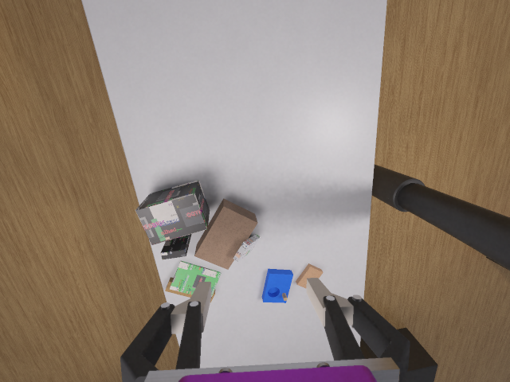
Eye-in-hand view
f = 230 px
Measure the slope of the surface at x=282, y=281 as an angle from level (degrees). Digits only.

0

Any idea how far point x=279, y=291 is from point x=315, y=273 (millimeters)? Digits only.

112

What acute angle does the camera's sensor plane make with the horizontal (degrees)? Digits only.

20

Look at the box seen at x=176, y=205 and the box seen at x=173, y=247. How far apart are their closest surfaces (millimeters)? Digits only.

23

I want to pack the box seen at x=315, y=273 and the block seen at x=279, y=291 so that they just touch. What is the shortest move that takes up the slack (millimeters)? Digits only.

20

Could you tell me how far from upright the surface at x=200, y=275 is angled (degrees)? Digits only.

73

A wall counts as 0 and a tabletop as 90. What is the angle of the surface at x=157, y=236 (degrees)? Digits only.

90

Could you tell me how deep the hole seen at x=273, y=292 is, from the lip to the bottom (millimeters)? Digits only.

15

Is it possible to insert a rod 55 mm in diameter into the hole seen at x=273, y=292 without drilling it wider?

no

